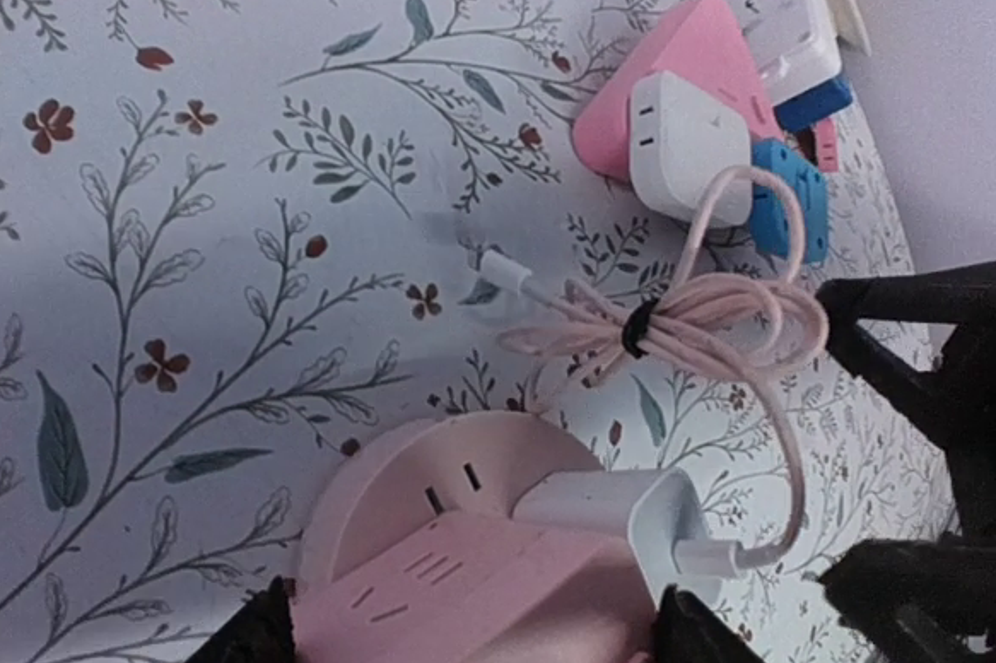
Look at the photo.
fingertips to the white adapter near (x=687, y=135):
18.6 centimeters
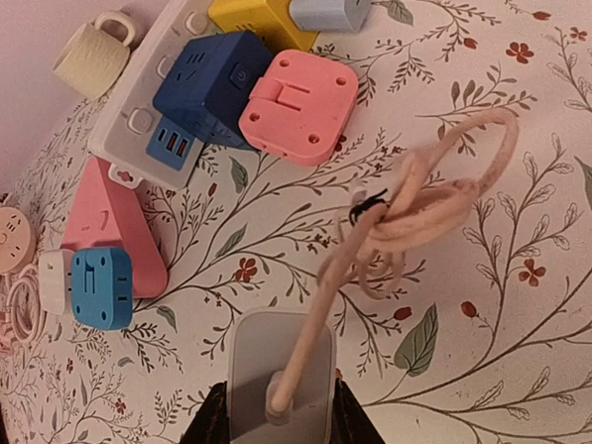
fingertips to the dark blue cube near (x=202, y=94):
15.2 centimeters
